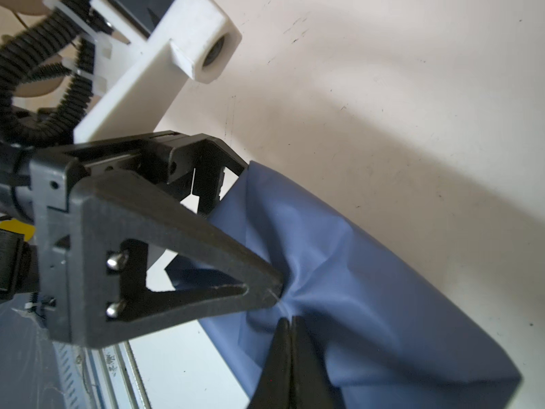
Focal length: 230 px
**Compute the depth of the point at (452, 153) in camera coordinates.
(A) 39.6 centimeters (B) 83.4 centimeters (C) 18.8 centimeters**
C

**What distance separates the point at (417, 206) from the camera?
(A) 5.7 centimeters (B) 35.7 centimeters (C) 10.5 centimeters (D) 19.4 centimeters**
D

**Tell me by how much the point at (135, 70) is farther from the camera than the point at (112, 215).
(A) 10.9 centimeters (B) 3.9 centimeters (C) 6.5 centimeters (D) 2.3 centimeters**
D

